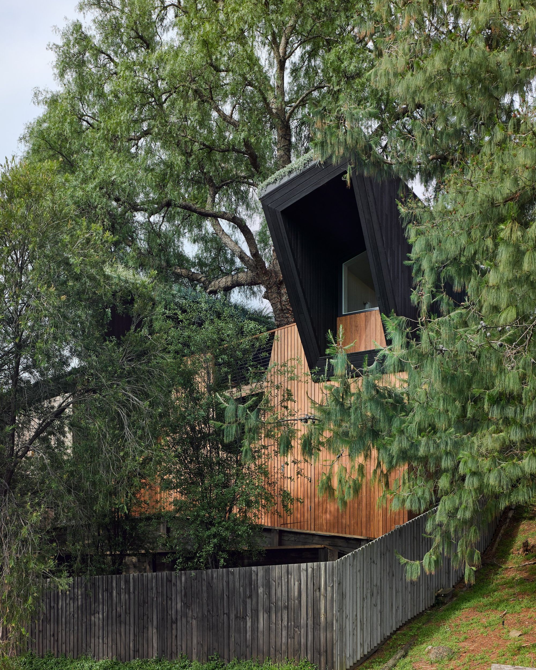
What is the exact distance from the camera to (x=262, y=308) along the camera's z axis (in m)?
22.6

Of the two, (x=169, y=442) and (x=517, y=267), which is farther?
(x=169, y=442)

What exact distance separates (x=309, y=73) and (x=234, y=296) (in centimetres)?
850

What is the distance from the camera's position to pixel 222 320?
1104 centimetres

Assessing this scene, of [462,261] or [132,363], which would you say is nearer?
[462,261]

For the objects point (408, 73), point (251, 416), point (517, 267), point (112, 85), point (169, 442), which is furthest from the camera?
point (112, 85)

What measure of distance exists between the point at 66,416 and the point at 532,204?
661 cm

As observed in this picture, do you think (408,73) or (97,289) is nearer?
(408,73)

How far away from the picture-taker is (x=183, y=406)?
1048cm

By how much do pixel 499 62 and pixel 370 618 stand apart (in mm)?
6971

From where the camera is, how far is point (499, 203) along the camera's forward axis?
632 cm

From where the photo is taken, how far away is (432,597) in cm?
942

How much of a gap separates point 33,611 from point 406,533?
5.28 meters

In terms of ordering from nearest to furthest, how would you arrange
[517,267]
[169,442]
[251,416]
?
[517,267]
[251,416]
[169,442]

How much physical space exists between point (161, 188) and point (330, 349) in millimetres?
11318

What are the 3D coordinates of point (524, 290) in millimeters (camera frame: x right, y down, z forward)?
(2536, -436, 6004)

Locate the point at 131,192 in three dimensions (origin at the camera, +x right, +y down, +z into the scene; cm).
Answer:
(-385, -403, 1720)

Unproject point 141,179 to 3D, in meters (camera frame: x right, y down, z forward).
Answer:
(-3.43, -4.21, 16.41)

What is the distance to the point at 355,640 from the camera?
773 cm

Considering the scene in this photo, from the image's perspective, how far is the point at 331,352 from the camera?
24.6 feet

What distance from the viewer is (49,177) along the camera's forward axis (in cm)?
878

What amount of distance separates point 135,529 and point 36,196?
617 cm

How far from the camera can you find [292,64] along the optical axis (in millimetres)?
18891
